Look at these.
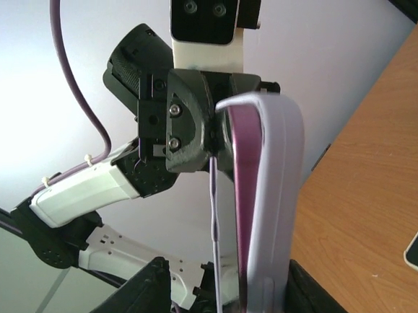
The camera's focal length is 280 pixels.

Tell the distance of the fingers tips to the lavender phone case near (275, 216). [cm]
3.6 cm
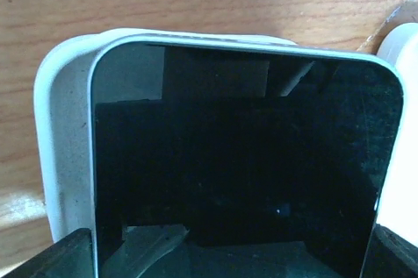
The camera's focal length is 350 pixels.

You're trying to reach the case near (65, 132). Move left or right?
Left
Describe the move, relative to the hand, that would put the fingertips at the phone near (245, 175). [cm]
0.4 cm right, 2.5 cm up, 0.1 cm back
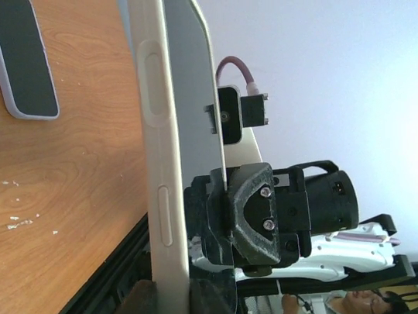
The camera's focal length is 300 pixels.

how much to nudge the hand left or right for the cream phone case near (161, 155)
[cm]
0.4 cm left
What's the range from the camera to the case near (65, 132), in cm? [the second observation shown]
8.5 cm
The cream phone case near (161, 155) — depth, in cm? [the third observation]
8.7 cm
